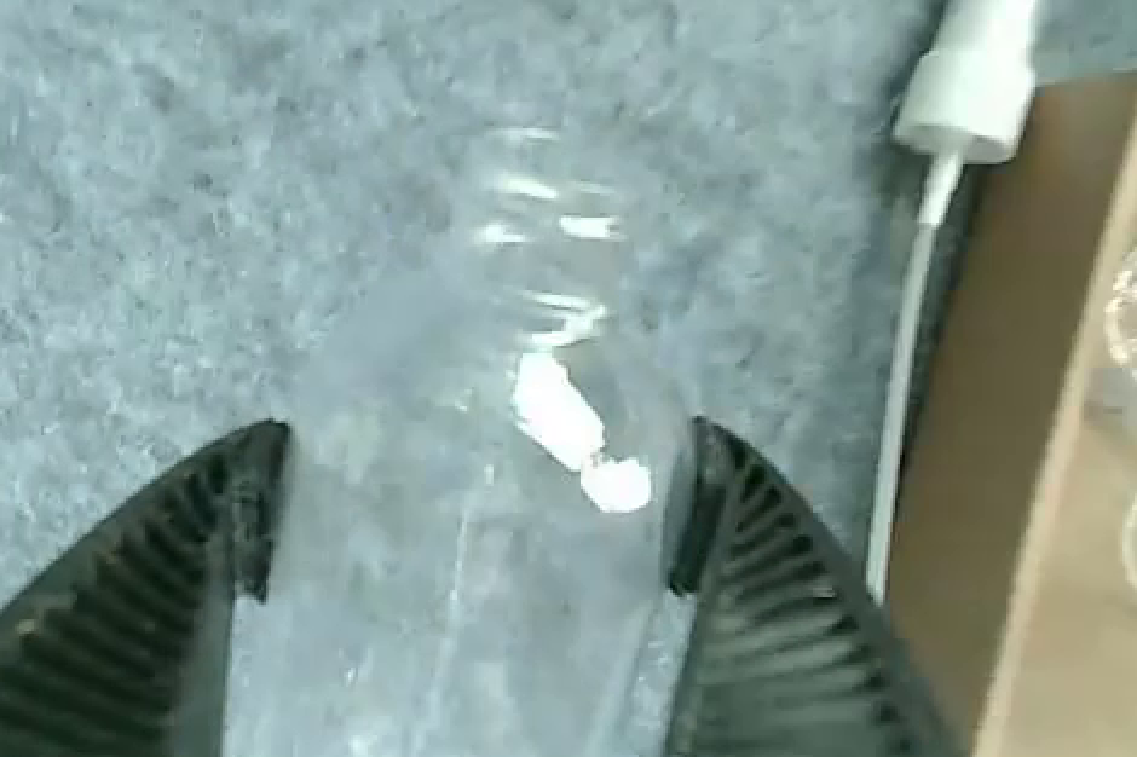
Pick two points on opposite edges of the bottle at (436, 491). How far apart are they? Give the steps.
Actual size ≈ 4.6 cm
Edges: (291, 462), (671, 538)
Size in pixels = √((671 - 291)² + (538 - 462)²) = 388 px
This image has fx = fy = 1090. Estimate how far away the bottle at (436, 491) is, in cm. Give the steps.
Distance from the camera = focal length × actual size / size in pixels = 1090 × 4.6 / 388 = 12.9 cm
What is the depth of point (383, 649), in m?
0.137
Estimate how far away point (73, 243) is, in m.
0.207
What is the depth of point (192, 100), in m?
0.208
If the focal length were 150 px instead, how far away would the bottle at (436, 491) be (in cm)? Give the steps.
Distance from the camera = focal length × actual size / size in pixels = 150 × 4.6 / 388 = 1.8 cm
